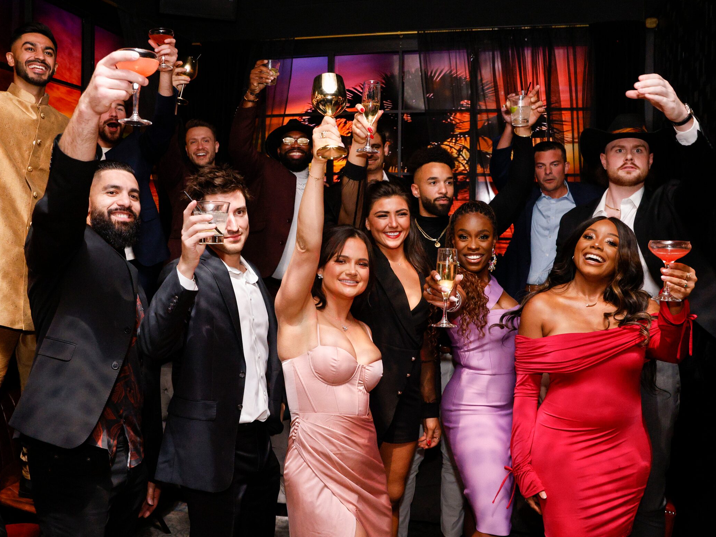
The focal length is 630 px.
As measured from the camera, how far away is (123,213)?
2307 mm

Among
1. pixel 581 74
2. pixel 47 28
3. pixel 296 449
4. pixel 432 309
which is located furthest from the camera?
pixel 581 74

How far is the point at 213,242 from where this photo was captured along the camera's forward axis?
2.03 meters

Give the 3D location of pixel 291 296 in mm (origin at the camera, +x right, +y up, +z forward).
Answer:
(-240, -99, 2262)

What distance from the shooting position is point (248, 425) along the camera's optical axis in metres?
2.38

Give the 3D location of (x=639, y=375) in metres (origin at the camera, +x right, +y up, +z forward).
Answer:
(1.10, -0.42, 2.51)

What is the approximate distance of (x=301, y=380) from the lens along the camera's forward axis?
2283mm

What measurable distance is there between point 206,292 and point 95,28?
10.7 feet

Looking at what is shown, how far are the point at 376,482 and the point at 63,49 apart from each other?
12.2 ft

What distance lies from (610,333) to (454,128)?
327cm

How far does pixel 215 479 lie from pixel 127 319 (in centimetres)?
64

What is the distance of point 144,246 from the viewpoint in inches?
139

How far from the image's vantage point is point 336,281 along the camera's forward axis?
94.7 inches

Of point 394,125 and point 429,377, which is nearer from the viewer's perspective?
point 429,377

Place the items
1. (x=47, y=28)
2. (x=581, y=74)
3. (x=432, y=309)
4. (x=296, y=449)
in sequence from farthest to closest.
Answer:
(x=581, y=74)
(x=47, y=28)
(x=432, y=309)
(x=296, y=449)

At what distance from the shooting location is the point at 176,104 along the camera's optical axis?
338cm

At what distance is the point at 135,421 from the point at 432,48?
4.06 m

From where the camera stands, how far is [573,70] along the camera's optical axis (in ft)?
16.4

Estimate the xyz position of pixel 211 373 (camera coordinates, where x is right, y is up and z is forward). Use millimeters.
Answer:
(-532, -379, 2296)

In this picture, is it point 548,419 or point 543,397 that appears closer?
point 548,419

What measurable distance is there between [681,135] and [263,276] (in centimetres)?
247

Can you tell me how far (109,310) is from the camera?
2180mm

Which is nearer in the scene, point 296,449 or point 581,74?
point 296,449
